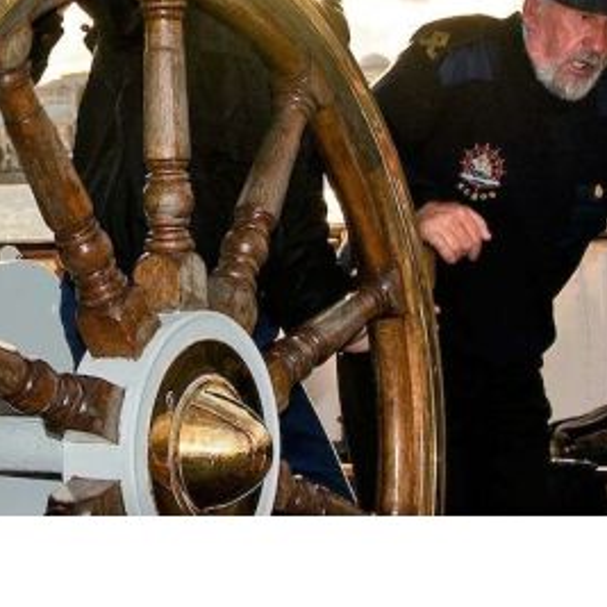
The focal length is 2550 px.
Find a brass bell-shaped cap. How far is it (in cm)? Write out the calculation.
Location: (210, 448)
Edge pixels: (203, 514), (214, 376)
Apparent size = sqrt((214 - 203)^2 + (514 - 376)^2) = 138 px
True size ≈ 16.6 cm
Distance = focal length * true size / apparent size = 2550 * 16.6 / 138 = 306.7 cm
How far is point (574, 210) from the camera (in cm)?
492.2
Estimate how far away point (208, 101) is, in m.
3.757
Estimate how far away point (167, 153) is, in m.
3.225
